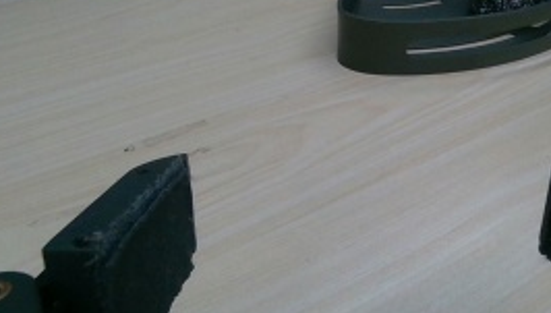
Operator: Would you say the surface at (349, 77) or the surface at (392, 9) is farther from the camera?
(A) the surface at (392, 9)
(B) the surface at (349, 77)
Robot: (A) the surface at (392, 9)
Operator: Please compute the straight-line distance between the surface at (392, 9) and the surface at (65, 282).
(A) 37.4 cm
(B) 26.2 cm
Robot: (A) 37.4 cm
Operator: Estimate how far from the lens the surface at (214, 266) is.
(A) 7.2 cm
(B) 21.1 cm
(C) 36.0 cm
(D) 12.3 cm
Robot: (B) 21.1 cm
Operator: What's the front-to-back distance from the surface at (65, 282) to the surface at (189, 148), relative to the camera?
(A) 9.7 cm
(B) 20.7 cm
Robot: (B) 20.7 cm
